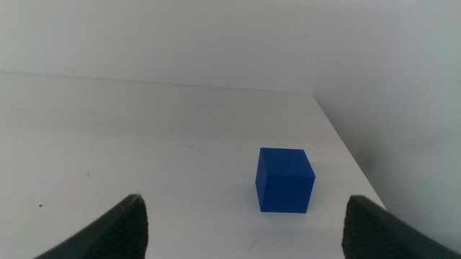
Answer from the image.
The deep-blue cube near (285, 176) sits 0.21 meters from the gripper's fingertips.
